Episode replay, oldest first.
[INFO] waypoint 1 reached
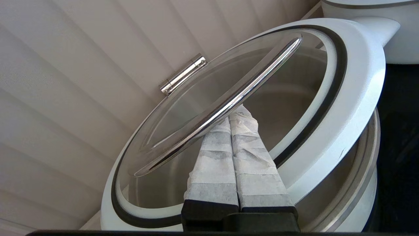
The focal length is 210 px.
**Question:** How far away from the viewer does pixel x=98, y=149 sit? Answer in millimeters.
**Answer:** 438 millimetres

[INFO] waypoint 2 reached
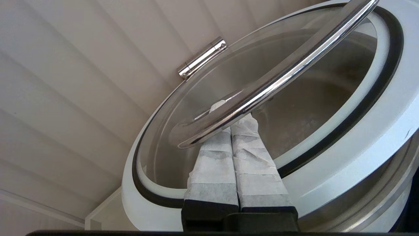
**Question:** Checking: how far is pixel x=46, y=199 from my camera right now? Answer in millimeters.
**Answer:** 433 millimetres

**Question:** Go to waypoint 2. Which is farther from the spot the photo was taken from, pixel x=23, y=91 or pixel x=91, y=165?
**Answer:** pixel x=91, y=165

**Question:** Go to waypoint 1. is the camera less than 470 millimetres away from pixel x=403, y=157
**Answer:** yes

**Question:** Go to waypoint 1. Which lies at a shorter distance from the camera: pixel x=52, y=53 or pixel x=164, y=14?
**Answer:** pixel x=52, y=53

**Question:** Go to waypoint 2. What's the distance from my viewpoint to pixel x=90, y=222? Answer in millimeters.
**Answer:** 449 millimetres

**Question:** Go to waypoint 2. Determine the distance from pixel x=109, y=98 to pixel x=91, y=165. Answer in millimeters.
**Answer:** 153 millimetres

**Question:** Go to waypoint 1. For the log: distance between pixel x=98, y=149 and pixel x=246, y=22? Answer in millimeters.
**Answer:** 426 millimetres

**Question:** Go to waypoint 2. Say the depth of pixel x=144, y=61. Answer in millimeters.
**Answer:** 408 millimetres

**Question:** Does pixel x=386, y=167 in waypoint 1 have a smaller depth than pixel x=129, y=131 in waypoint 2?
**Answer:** yes

